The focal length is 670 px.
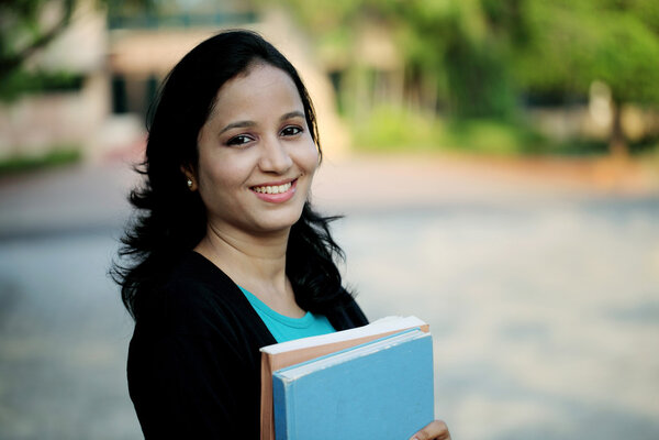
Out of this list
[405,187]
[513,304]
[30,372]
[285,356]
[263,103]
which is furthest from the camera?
[405,187]

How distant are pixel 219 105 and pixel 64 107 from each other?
76.7 ft

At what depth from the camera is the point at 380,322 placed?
132cm

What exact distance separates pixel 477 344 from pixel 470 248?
3.74m

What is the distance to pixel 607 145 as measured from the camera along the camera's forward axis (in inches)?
793

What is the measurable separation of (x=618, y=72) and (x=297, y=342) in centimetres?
1647

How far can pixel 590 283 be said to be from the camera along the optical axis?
7043 millimetres

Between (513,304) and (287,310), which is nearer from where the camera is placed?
(287,310)

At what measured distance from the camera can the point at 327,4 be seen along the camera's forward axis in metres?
21.0

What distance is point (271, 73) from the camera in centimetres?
135

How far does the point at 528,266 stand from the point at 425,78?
16831mm

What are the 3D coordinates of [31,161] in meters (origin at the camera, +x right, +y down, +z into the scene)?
(-8.86, -1.75, 19.77)

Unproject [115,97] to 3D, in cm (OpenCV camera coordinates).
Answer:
(-803, -460, 2502)

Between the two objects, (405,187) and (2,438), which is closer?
(2,438)

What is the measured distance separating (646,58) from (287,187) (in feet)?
53.1

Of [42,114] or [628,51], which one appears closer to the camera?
[628,51]

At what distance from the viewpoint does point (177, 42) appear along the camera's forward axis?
24.6 m

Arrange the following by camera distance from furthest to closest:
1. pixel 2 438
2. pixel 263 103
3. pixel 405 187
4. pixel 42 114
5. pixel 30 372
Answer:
pixel 42 114 > pixel 405 187 > pixel 30 372 > pixel 2 438 > pixel 263 103

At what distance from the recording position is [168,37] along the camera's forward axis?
24.6 meters

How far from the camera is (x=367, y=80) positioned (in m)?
23.5

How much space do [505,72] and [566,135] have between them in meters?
2.93

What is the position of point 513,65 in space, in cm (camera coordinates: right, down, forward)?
(537, -450, 1942)

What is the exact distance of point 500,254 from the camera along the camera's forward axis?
8.53 metres
